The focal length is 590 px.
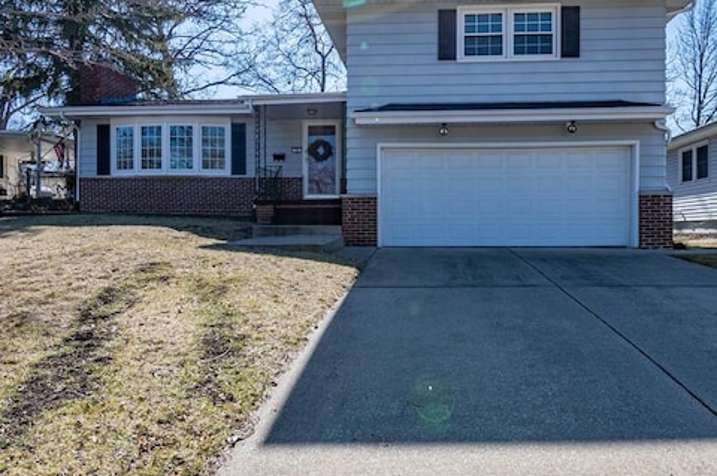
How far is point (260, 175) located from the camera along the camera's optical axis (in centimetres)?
1624

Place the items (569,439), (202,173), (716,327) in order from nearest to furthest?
(569,439)
(716,327)
(202,173)

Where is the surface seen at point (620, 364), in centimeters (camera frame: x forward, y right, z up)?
(435, 198, -96)

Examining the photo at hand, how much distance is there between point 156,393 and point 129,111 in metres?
14.4

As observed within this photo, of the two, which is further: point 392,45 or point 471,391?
point 392,45

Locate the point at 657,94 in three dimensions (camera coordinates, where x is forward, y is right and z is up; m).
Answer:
(11.62, 6.06, 2.90)

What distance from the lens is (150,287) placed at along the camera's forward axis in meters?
6.44

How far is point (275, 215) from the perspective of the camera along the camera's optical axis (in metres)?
13.6

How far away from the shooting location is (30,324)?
5.09m

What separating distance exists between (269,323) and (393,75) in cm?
810

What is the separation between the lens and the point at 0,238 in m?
10.4

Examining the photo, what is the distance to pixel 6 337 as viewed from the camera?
15.6ft

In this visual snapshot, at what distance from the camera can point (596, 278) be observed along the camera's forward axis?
7.82 meters

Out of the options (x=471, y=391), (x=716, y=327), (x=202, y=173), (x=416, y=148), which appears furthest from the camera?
(x=202, y=173)

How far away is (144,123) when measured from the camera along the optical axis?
55.2 ft

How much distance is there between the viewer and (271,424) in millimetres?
3535

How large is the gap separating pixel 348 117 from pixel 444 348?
26.0 feet

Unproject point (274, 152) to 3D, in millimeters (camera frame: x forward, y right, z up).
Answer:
(16534, -2332, 2367)

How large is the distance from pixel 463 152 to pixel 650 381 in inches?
318

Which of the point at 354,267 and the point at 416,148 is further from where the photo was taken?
the point at 416,148

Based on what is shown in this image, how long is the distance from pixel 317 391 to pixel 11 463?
1770mm

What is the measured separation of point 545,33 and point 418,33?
2.59m

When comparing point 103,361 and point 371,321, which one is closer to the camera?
point 103,361
